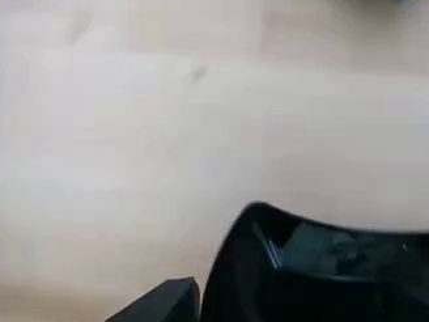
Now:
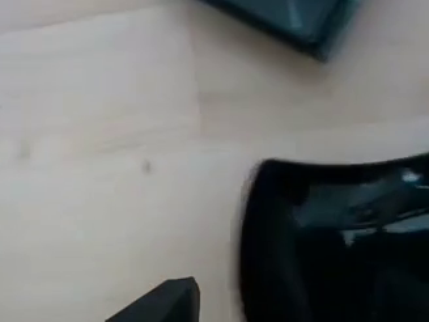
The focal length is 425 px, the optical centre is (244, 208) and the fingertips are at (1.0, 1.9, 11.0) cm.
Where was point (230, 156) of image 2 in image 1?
[281, 82]
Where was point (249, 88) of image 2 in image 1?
[318, 17]
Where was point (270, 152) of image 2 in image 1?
[320, 89]
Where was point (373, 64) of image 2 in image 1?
out of view
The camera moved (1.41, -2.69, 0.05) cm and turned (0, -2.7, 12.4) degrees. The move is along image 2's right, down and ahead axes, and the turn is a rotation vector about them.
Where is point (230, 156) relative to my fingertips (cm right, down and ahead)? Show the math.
Match in image 1: (281, 82)
Lens distortion: small
Without the rotation = (281, 82) rotated by (0, 2.7, -12.4) degrees = (273, 74)
Disparity in y = 74 - 156 = -82 px
Pixels from centre = 74 - 208 = -134 px
Depth = (focal length * move down - pixels from centre * move ahead) / disparity = (425 * (-2.69) - (-134) * 0.05) / (-82) = (-1143.25 - (-6.7)) / (-82) = -1136.55 / (-82) = 13.9 cm
Right of the camera = (x - centre x) * depth / focal length = (230 - 244) * 13.9 / 425 = -0.5 cm
Down from the camera = (y - centre y) * depth / focal length = (156 - 208) * 13.9 / 425 = -1.7 cm
From the fingertips = (right, down, depth) - fingertips = (-0.5, -1.7, 13.9) - (1.0, 1.9, 11.0) = (-1.5, -3.6, 2.9) cm
Between the fingers? no
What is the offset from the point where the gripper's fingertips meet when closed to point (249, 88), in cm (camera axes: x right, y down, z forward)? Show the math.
Match in image 1: (318, 17)
Lens distortion: small
Without the rotation = (318, 17) rotated by (0, 2.7, -12.4) degrees = (295, 2)
Disparity in y = 2 - 88 = -86 px
Pixels from centre = 2 - 208 = -206 px
Depth = (focal length * move down - pixels from centre * move ahead) / disparity = (425 * (-2.69) - (-206) * 0.05) / (-86) = (-1143.25 - (-10.3)) / (-86) = -1132.95 / (-86) = 13.2 cm
Right of the camera = (x - centre x) * depth / focal length = (249 - 244) * 13.2 / 425 = 0.2 cm
Down from the camera = (y - centre y) * depth / focal length = (88 - 208) * 13.2 / 425 = -3.7 cm
From the fingertips = (right, down, depth) - fingertips = (0.2, -3.7, 13.2) - (1.0, 1.9, 11.0) = (-0.8, -5.6, 2.2) cm
Between the fingers? no
